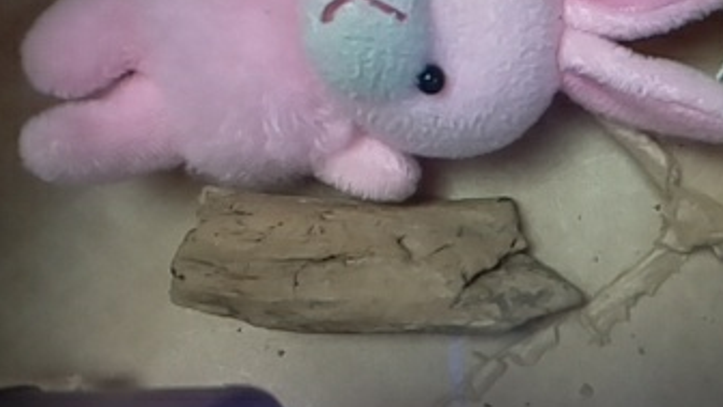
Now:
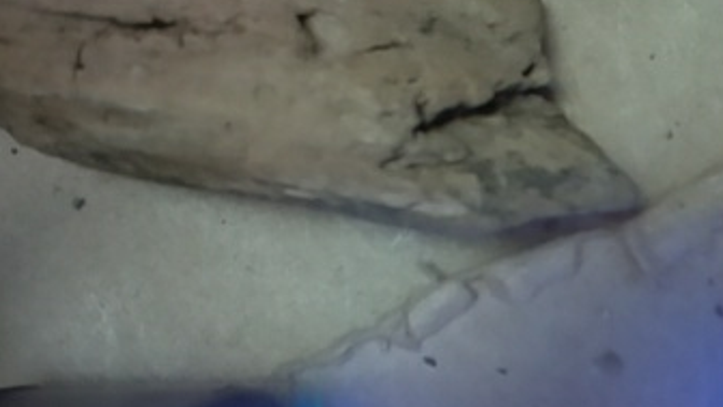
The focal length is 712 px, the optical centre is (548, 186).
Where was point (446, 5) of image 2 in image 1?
[466, 218]
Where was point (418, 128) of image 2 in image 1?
[465, 285]
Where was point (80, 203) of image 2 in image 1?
[281, 352]
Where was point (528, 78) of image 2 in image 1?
[514, 247]
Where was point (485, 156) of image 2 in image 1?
[499, 292]
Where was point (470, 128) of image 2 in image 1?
[489, 279]
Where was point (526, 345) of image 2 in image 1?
[538, 388]
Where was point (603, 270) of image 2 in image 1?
[572, 339]
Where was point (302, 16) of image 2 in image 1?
[398, 239]
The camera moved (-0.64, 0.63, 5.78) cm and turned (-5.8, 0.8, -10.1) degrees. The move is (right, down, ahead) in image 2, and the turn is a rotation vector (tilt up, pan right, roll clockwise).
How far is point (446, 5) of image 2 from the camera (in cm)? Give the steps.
Same point in image 1: (466, 218)
Lens distortion: small
Corrected for the turn = (466, 218) rotated by (5.8, -0.8, 10.1) degrees = (458, 130)
Shift in y = 130 - 5 = 125 px
Pixels from centre = 130 - 186 = -56 px
Depth = (focal length · move down - pixels from centre · move ahead) / shift = (712 · 0.63 - (-56) · 5.78) / 125 = (448.56 - (-323.68)) / 125 = 772.24 / 125 = 6.2 cm
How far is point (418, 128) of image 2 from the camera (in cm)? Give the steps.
Same point in image 1: (465, 285)
Lens distortion: small
Corrected for the turn = (465, 285) rotated by (5.8, -0.8, 10.1) degrees = (446, 196)
Shift in y = 196 - 128 = 68 px
Pixels from centre = 196 - 186 = 10 px
Depth = (focal length · move down - pixels from centre · move ahead) / shift = (712 · 0.63 - 10 · 5.78) / 68 = (448.56 - 57.8) / 68 = 390.76 / 68 = 5.7 cm
